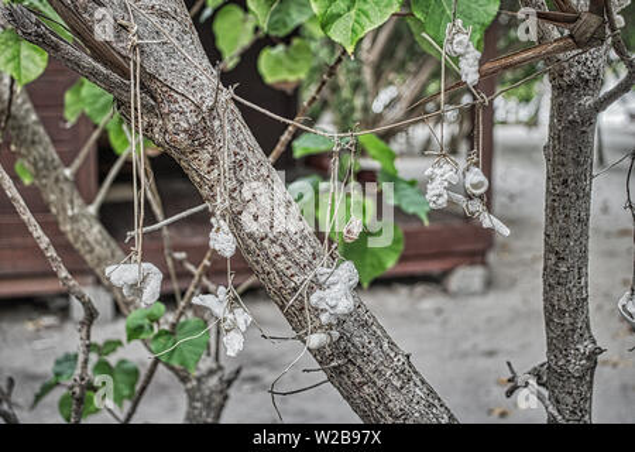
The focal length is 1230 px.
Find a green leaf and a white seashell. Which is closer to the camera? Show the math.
Green leaf: at (373, 254), depth ≈ 189.1 cm
White seashell: at (134, 283), depth ≈ 126.8 cm
Depths: 126.8 < 189.1
Closer: white seashell
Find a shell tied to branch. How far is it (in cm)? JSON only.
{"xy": [226, 319], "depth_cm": 126.5}
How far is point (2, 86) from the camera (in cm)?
192.6
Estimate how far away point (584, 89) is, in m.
1.475
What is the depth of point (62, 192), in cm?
205.4
